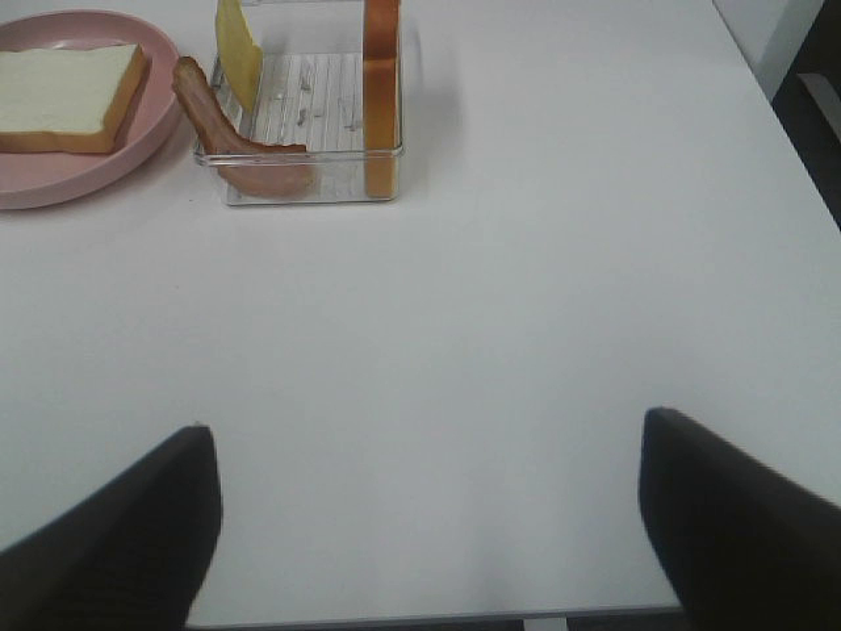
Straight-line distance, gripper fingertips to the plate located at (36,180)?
45.0cm.
